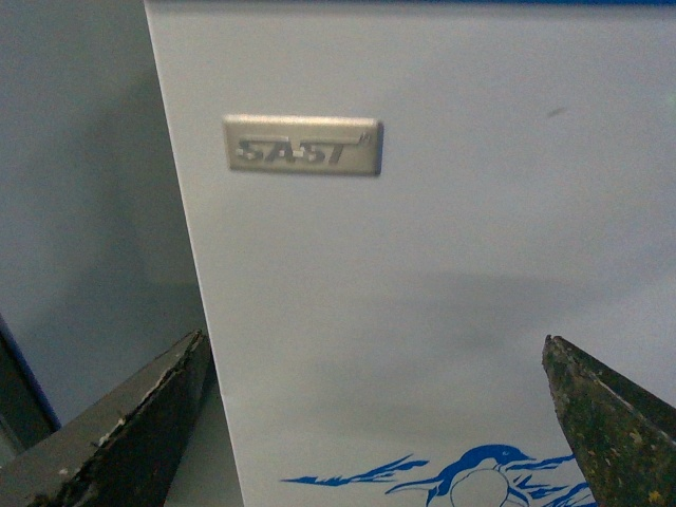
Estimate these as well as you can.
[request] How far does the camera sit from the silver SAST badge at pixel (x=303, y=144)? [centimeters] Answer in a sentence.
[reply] In camera coordinates, the silver SAST badge at pixel (x=303, y=144) has a depth of 18.4 cm.
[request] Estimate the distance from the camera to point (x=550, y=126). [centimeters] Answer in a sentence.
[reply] The distance from the camera to point (x=550, y=126) comes out to 17.4 cm.
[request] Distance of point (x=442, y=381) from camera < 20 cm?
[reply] no
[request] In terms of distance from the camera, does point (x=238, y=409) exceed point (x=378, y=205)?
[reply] yes
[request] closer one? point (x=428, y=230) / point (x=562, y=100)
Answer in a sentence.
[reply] Between point (x=562, y=100) and point (x=428, y=230), the nearer to the camera turns out to be point (x=562, y=100).
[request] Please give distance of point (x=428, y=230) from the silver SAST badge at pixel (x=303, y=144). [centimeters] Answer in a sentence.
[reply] Going straight from point (x=428, y=230) to the silver SAST badge at pixel (x=303, y=144) covers 7.0 cm.
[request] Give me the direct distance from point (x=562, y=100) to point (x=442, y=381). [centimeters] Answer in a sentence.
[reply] The Euclidean distance from point (x=562, y=100) to point (x=442, y=381) measures 15.8 cm.
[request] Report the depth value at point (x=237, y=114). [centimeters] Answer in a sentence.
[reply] The camera depth at point (x=237, y=114) is 18.0 cm.
